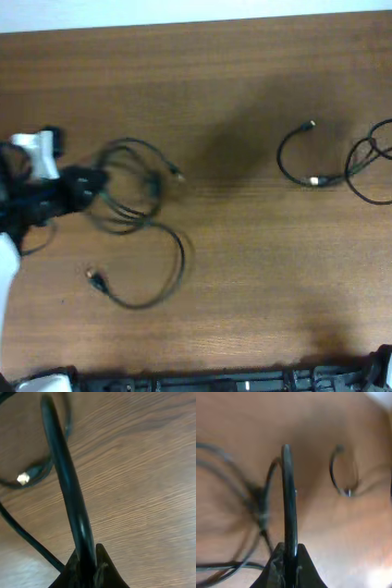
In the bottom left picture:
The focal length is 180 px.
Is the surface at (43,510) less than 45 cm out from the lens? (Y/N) Y
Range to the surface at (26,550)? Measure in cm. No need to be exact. around 28 cm
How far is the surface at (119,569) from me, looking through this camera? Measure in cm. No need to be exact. around 24 cm
